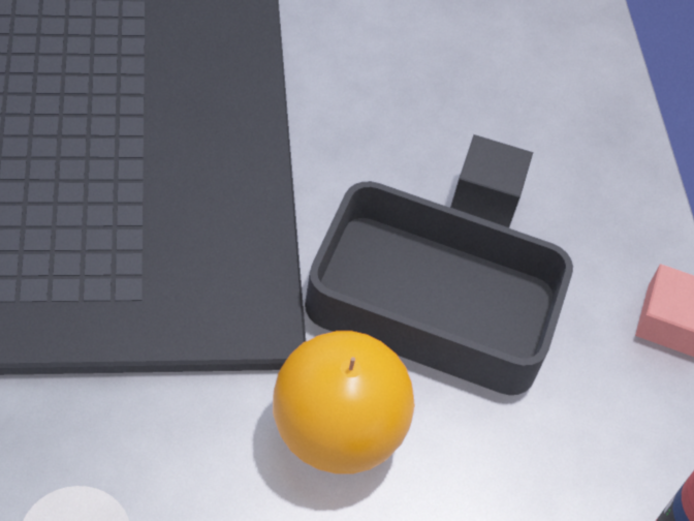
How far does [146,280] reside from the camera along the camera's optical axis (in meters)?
0.758

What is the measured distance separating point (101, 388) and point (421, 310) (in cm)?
20.5

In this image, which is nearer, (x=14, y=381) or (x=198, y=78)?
(x=14, y=381)

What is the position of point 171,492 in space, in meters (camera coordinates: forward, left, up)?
(0.692, 0.099, -0.131)

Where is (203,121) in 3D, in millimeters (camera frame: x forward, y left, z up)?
(840, 98, 95)

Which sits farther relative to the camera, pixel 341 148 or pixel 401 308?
pixel 341 148

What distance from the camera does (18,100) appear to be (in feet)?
2.725

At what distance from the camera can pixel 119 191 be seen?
795mm

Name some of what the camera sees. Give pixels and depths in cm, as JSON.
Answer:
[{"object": "block", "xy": [681, 311], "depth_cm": 77.3}, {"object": "tray", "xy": [439, 286], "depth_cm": 79.2}, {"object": "laptop", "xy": [74, 187], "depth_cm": 79.3}]

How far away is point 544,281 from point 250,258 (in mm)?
192

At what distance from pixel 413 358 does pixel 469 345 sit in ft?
0.143

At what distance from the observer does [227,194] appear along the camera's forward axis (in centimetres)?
80.5

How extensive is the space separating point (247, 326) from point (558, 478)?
0.675 ft

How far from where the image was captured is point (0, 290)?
0.741 m

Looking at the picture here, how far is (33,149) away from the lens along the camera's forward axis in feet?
2.649

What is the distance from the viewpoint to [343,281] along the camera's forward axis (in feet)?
2.578

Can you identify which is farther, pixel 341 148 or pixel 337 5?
pixel 337 5

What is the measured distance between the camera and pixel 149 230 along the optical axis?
0.781 m
